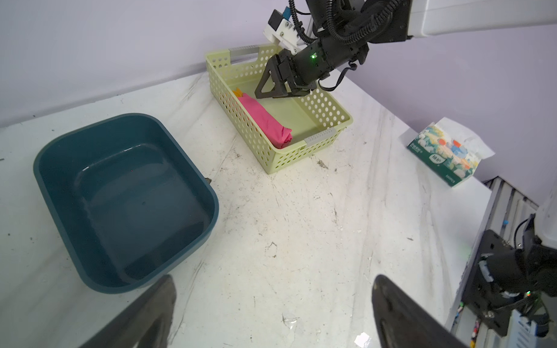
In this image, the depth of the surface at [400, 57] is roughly 60 cm.
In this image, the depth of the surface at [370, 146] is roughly 53 cm.
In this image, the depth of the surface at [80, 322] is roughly 24 cm.
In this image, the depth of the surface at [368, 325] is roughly 31 cm.
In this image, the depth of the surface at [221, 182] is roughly 38 cm.
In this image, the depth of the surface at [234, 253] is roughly 32 cm.
